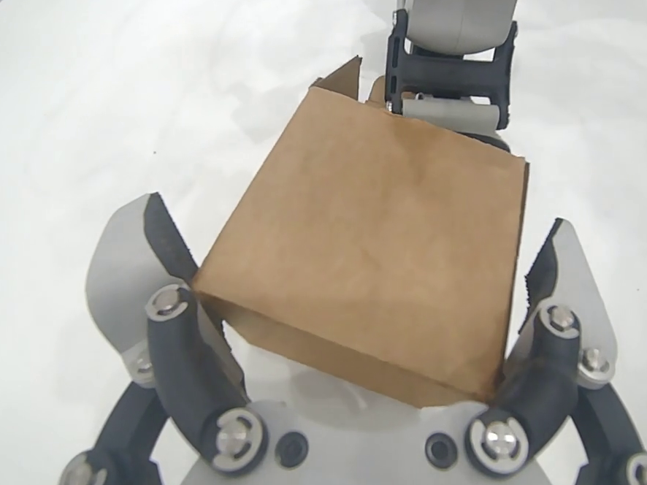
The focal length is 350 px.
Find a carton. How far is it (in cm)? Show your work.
Position in the image: (379, 251)
Edge pixels: (243, 196), (509, 297)
Apparent size = √((509 - 243)² + (297 - 196)²) = 285 px
Real size ≈ 8.2 cm
Depth = focal length · real size / apparent size = 350 · 8.2 / 285 = 10.1 cm
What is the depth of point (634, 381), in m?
0.163
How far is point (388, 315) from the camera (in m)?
0.088
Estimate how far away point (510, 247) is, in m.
0.103
